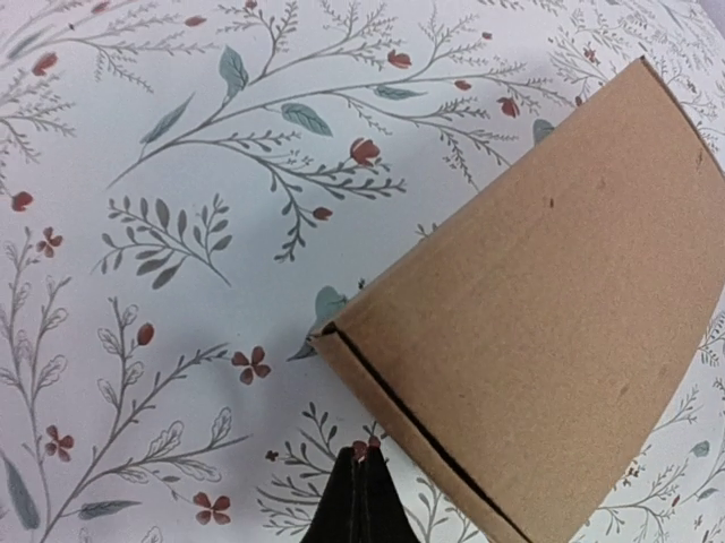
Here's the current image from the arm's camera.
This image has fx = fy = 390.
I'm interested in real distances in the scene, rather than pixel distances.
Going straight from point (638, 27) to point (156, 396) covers 393mm.
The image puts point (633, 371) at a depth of 90mm.
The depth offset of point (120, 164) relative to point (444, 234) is 38mm.
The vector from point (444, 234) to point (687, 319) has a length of 95mm.
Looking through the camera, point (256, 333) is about 124mm away.
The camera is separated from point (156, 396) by 113mm.
